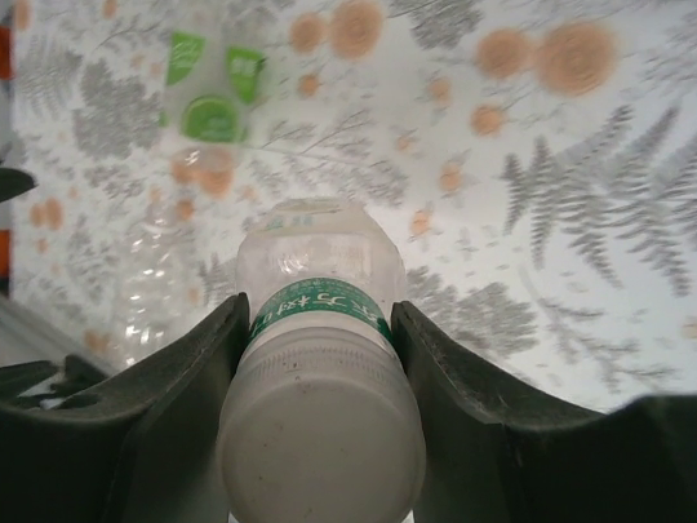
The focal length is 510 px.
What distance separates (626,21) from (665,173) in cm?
8.3

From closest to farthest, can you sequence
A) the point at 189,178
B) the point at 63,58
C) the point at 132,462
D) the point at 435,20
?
the point at 132,462 → the point at 435,20 → the point at 189,178 → the point at 63,58

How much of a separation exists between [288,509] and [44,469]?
0.203ft

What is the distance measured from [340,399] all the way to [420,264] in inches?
10.30

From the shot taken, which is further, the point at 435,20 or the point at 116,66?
the point at 116,66

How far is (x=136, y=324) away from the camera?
1.754 feet

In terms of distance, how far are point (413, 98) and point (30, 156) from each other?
51.4 centimetres

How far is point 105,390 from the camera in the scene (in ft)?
0.260

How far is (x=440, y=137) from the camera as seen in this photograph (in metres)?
0.330

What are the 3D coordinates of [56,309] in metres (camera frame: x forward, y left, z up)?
(0.620, 0.367, -0.060)

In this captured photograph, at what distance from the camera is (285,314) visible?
123 mm

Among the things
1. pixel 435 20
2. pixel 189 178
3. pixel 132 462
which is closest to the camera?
pixel 132 462

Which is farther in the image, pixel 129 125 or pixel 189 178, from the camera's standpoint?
pixel 129 125

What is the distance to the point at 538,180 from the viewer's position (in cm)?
30.3

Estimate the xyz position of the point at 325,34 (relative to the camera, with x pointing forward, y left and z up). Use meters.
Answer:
(0.362, 0.016, 0.165)

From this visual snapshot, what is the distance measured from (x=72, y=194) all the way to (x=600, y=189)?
0.537 meters

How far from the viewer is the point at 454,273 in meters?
0.339

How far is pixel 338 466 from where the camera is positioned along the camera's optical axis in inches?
3.82

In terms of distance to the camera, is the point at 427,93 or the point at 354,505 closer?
the point at 354,505

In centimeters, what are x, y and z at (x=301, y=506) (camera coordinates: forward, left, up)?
(9.8, 0.9, -4.7)

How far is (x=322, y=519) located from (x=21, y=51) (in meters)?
0.690

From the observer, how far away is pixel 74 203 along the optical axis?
56.6 centimetres

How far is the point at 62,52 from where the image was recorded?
537 millimetres
